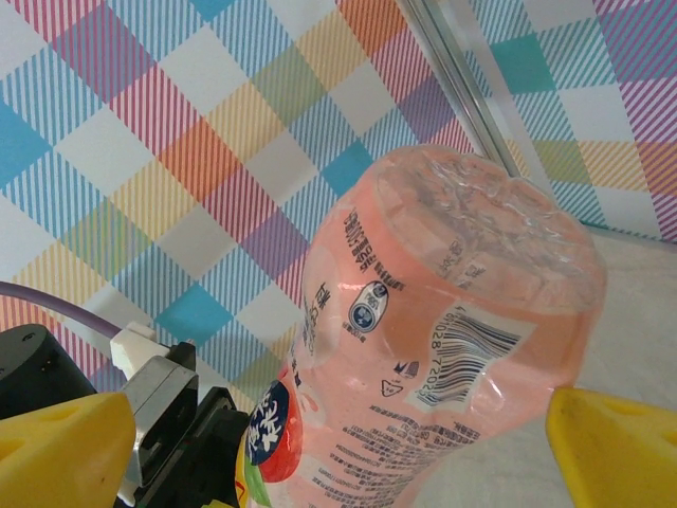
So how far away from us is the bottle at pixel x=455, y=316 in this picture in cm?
9.3
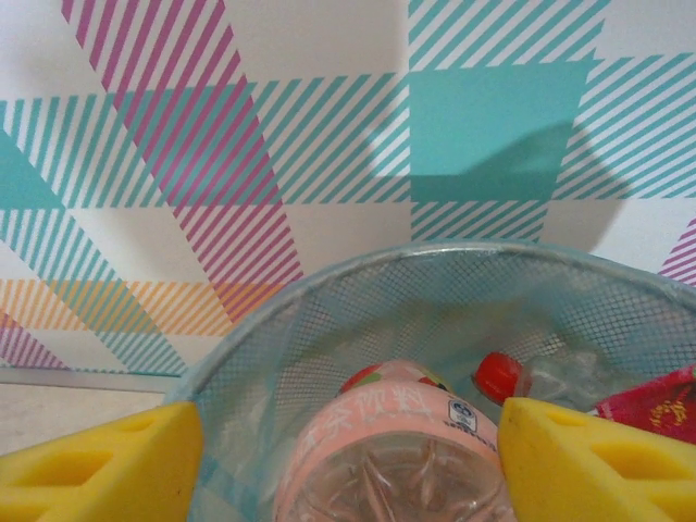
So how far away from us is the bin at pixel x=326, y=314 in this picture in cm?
23.0
